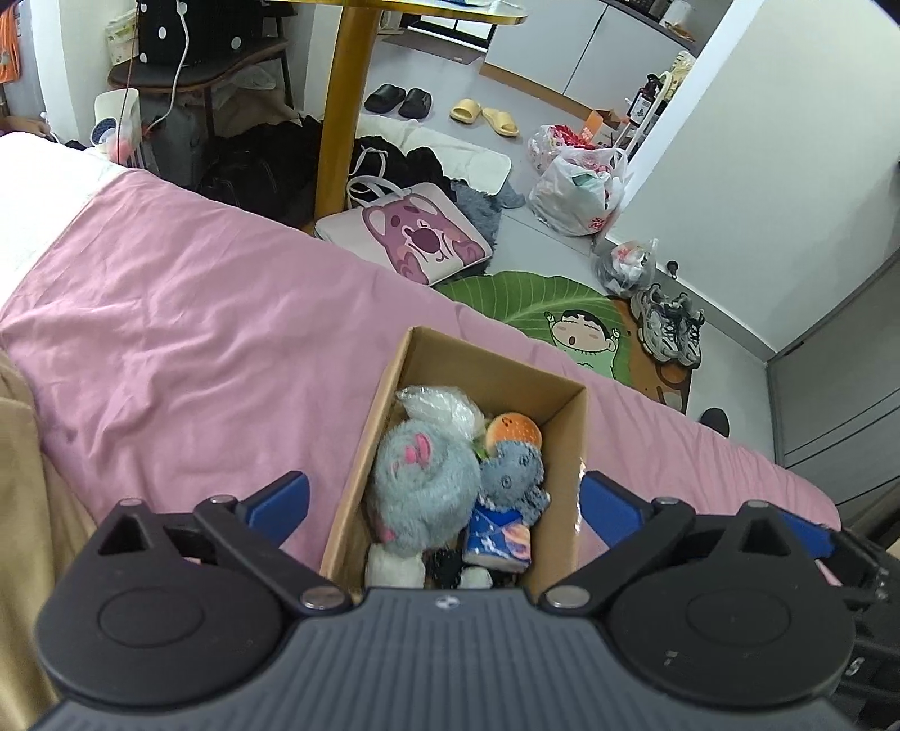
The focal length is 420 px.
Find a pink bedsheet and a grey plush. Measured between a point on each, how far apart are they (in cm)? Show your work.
Pink bedsheet: pixel (198, 348), depth ~ 34.0 cm
Grey plush: pixel (511, 475), depth ~ 31.5 cm
Difference across the image ~ 29.9 cm
Depth difference = 34.0 - 31.5 = 2.5 cm
Straight-line distance = sqrt(difference across the image**2 + depth difference**2) = sqrt(29.9**2 + 2.5**2) = 30.0 cm
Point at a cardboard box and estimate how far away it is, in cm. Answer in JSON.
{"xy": [501, 384], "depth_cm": 34.2}
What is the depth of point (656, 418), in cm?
44.2
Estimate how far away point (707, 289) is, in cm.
125.3
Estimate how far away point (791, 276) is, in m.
1.038
